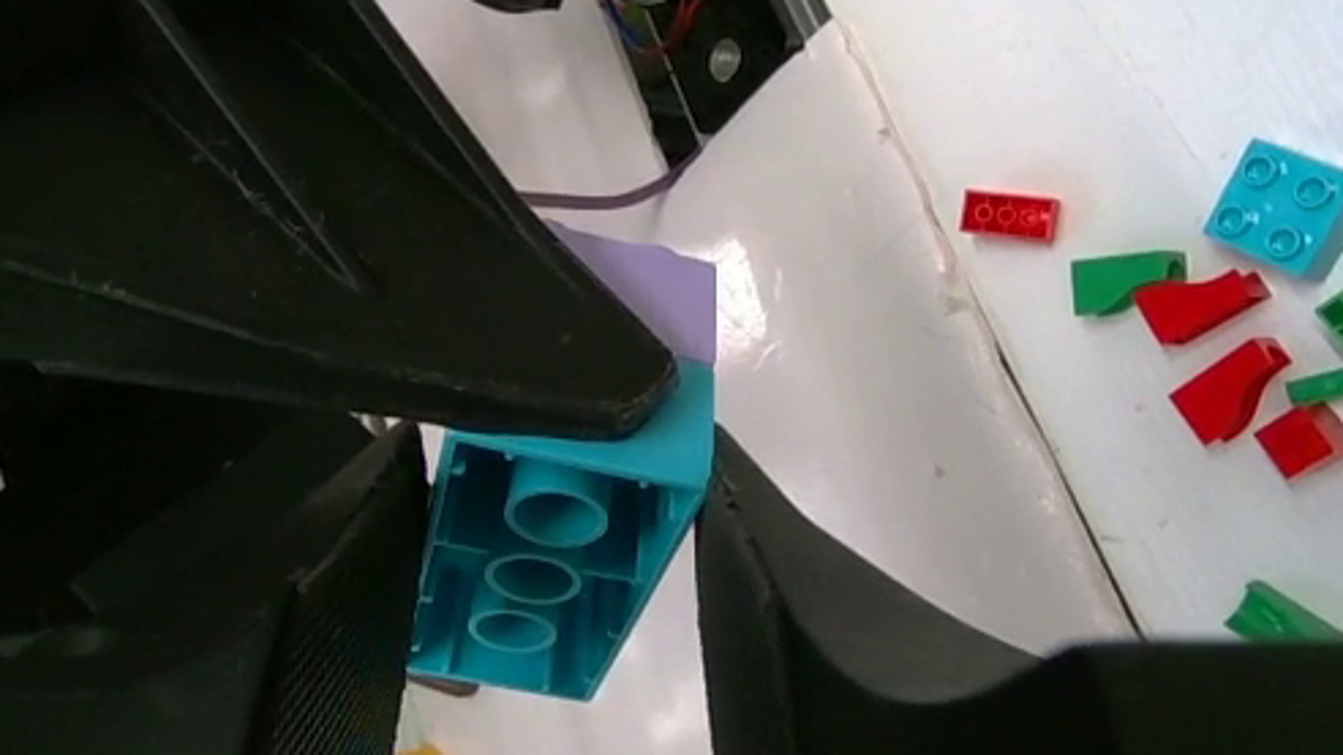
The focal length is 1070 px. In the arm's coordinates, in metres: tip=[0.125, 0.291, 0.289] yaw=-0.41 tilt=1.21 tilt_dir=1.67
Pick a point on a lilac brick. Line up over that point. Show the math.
Lilac brick: pixel (652, 290)
Going straight down, the gripper lands at: (563, 442)
Gap right in the picture ≈ 0.011 m
Gap up in the picture ≈ 0.021 m
Picture right, in the arm's axes = (cos(yaw), sin(yaw)) = (cos(-0.41), sin(-0.41)) = (0.917, -0.399)
Picture up, in the arm's axes = (-sin(yaw), cos(yaw)) = (0.399, 0.917)
Move = gap right · picture right + gap up · picture up = 0.011 · (0.917, -0.399) + 0.021 · (0.399, 0.917) = (0.018, 0.015) m
Target = tip + move = (0.125, 0.291) + (0.018, 0.015) = (0.143, 0.306) m
Length of the move = √(0.018² + 0.015²) = 0.023 m
Already lined up (within 0.02 m)? 0.023 ≥ 0.02, so no
